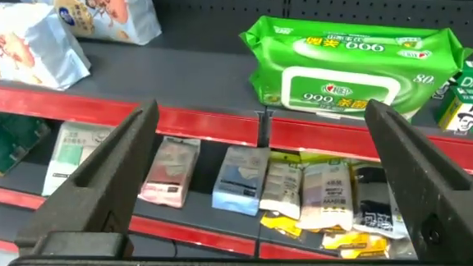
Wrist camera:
how big is the green wipes pack @ (x=334, y=65) lengthwise
A: 5.3 centimetres
B: 9.7 centimetres
C: 17.8 centimetres
D: 32.5 centimetres
Answer: C
Can I get the width of the green wipes pack @ (x=334, y=65)?
A: 38.6 centimetres
B: 15.8 centimetres
C: 24.7 centimetres
D: 10.1 centimetres
Answer: D
Report the depth value at the green wipes pack @ (x=334, y=65).
A: 26.7 centimetres
B: 13.4 centimetres
Answer: A
